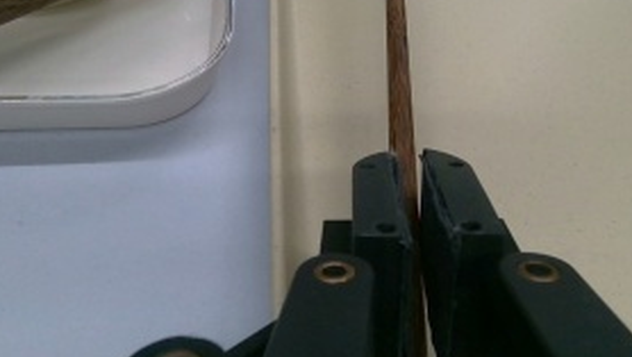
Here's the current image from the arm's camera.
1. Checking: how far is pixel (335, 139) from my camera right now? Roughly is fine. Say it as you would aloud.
Six inches.
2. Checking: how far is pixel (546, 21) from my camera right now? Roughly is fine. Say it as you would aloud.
Seven inches.
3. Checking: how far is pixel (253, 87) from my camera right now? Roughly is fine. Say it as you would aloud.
Six inches.
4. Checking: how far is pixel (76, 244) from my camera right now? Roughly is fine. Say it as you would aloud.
Five inches.
